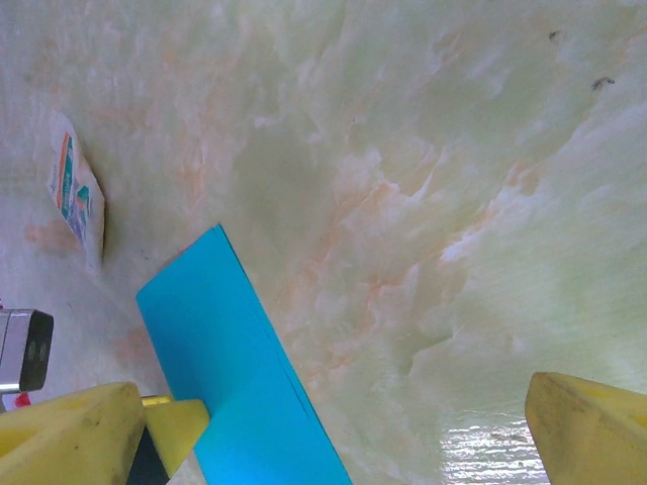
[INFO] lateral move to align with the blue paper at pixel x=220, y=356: left 6.2 centimeters
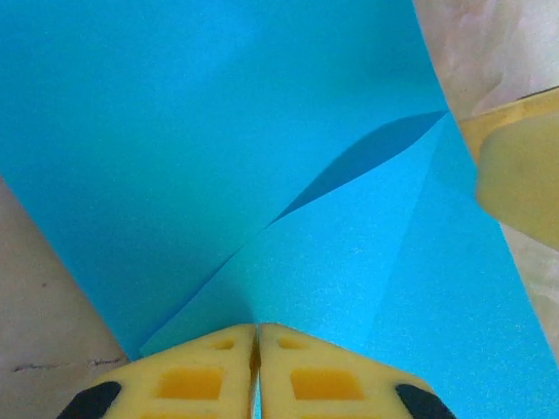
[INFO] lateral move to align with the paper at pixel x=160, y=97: left 1.7 centimeters
